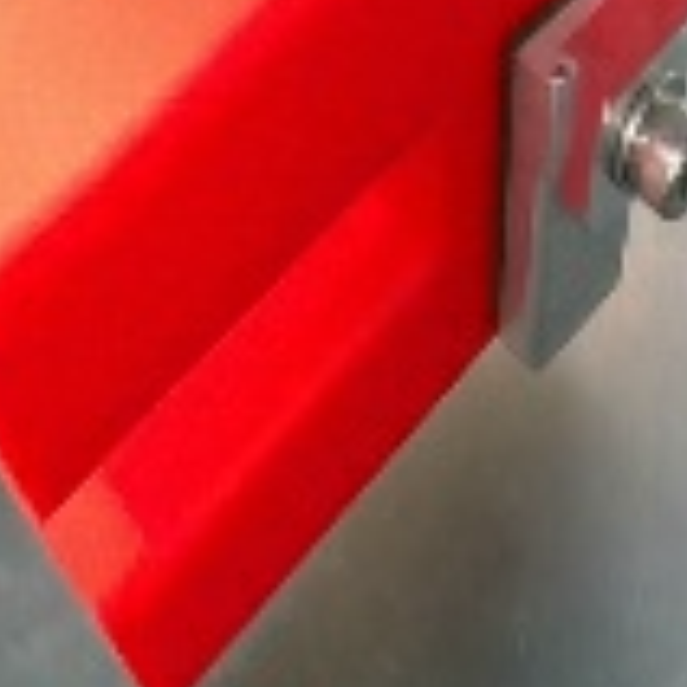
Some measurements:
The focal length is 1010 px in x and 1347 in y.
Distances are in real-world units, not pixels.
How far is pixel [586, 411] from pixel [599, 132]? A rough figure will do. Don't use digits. Seven centimetres
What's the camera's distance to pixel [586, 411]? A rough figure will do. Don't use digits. Eighteen centimetres
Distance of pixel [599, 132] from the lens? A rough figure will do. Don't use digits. Twelve centimetres
